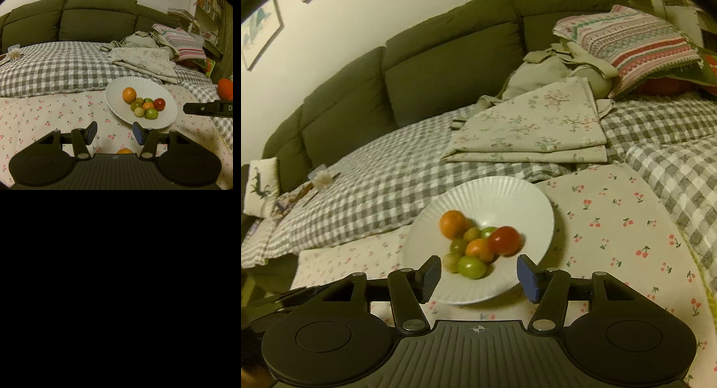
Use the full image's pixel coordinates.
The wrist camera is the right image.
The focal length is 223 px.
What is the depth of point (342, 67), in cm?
83.9
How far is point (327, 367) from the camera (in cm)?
3.3
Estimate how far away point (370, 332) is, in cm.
5.0
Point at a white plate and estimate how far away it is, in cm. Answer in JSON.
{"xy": [509, 191], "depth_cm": 32.9}
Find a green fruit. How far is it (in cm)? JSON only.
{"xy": [471, 266], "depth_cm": 24.8}
